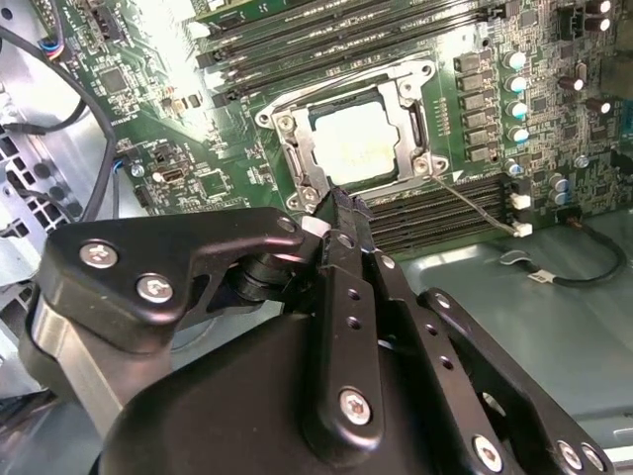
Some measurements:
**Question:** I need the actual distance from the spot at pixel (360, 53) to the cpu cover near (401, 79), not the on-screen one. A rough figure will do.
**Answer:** About 26 mm.

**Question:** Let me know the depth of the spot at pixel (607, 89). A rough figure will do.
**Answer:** About 206 mm.

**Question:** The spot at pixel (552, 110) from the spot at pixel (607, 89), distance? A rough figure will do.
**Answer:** About 26 mm.

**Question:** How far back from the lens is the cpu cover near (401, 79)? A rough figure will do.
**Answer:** About 210 mm.

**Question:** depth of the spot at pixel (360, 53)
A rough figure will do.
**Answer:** About 207 mm.

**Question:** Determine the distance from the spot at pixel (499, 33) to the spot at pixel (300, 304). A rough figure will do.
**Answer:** About 185 mm.

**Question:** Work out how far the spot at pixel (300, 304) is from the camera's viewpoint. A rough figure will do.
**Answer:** About 107 mm.

